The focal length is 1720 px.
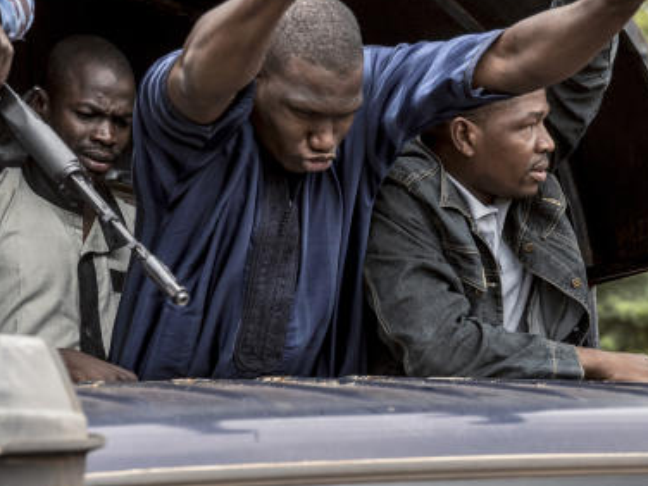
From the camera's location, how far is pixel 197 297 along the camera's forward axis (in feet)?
12.7

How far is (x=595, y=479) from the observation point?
212 cm

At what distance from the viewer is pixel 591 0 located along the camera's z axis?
3538 millimetres

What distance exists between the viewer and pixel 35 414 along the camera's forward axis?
158 centimetres

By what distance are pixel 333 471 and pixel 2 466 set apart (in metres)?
0.51

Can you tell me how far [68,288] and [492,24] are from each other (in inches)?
54.7

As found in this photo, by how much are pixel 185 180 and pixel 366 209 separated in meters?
0.43

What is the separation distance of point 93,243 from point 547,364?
5.24 feet

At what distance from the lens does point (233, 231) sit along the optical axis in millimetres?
3843

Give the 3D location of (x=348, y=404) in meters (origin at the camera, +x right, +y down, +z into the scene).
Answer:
(0.03, 0.21, 2.19)

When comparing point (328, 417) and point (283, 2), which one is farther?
point (283, 2)

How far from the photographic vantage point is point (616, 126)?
183 inches

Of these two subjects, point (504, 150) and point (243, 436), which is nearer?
point (243, 436)

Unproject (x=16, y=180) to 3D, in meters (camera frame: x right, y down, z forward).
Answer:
(-0.84, -0.17, 4.72)

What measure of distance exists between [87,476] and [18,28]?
2329 millimetres

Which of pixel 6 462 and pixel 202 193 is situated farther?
pixel 202 193

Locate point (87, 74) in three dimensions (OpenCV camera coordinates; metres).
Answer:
(-0.65, -0.46, 4.76)

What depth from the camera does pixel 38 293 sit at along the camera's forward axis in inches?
181

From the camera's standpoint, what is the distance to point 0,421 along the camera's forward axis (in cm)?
157

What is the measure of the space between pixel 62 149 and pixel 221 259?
427 millimetres

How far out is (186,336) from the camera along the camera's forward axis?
152 inches

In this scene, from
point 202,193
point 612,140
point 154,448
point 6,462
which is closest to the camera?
point 6,462

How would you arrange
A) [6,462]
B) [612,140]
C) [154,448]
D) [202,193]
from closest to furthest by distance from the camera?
1. [6,462]
2. [154,448]
3. [202,193]
4. [612,140]
